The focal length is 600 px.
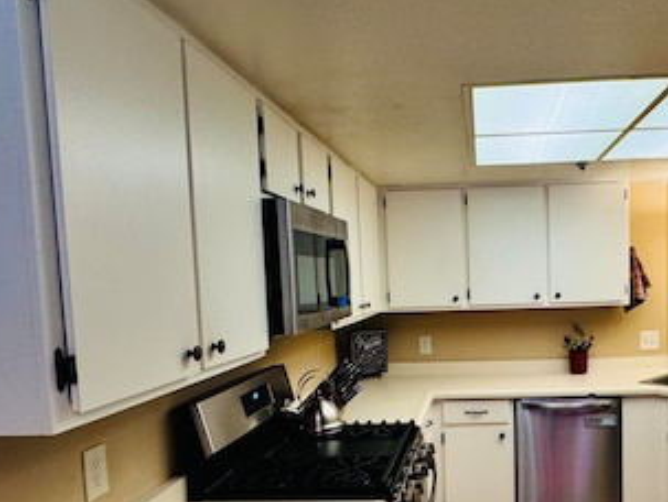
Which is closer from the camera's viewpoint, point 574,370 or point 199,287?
point 199,287

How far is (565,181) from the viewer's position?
359 centimetres

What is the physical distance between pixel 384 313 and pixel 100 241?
3100mm

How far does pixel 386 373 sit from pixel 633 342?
5.58 feet

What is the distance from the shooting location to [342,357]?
12.9 feet

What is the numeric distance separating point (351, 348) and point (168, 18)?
8.82 ft

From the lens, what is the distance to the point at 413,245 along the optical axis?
3.75m

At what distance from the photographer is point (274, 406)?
2509 mm

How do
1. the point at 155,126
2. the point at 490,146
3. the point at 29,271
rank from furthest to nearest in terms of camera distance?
the point at 490,146 > the point at 155,126 > the point at 29,271

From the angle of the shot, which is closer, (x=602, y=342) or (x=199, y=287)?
(x=199, y=287)

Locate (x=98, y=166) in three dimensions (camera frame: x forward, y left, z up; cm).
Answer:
(118, 39, 13)

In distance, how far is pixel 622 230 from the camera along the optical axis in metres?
3.50

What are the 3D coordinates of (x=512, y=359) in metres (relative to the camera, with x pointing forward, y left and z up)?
(3.92, -1.23, -0.75)

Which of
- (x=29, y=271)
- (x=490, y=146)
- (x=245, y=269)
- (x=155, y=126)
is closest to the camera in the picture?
(x=29, y=271)

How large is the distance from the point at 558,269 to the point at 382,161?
4.48ft

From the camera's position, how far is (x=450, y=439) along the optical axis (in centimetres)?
341

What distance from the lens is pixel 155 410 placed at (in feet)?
6.28

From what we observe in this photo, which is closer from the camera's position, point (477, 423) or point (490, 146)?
point (490, 146)

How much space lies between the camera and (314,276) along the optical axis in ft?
7.13

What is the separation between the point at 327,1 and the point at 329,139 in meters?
1.25

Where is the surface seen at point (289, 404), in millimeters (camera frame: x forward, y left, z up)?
(2778, 181, -710)

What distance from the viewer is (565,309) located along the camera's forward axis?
3.84 metres

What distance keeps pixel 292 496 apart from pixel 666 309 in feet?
9.80
